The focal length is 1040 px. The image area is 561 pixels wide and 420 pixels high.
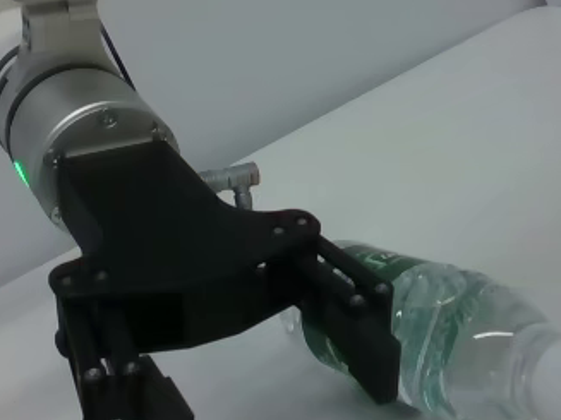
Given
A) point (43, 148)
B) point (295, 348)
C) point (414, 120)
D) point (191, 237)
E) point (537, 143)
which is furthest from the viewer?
point (414, 120)

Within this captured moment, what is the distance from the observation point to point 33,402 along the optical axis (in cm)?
62.0

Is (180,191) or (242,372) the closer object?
(180,191)

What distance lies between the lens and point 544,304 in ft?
1.585

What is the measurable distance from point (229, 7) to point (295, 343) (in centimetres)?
39.6

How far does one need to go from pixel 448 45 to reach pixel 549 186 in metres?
0.356

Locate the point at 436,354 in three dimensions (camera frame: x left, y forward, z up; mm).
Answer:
(-60, 400, -55)

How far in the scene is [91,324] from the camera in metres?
0.304

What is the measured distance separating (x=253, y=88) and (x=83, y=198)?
1.792 feet

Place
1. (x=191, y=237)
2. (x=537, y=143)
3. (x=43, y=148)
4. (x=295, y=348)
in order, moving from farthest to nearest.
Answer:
(x=537, y=143)
(x=295, y=348)
(x=43, y=148)
(x=191, y=237)

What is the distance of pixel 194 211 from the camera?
0.348 metres

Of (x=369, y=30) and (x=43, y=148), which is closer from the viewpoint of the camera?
(x=43, y=148)

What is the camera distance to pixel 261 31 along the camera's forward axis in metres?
0.874

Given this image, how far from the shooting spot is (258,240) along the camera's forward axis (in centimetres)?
33.6

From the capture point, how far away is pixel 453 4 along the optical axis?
35.90 inches

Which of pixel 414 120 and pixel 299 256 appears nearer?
pixel 299 256

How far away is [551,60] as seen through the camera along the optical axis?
780 millimetres

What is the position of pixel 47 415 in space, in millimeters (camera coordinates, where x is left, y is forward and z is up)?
(131, 596, -115)

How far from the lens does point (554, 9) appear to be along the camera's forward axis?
2.939 feet

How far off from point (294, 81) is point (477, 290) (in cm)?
51.6

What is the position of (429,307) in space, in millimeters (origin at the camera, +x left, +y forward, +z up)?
(-58, 407, -38)

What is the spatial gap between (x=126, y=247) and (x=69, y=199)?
48mm

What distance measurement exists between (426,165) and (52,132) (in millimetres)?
360
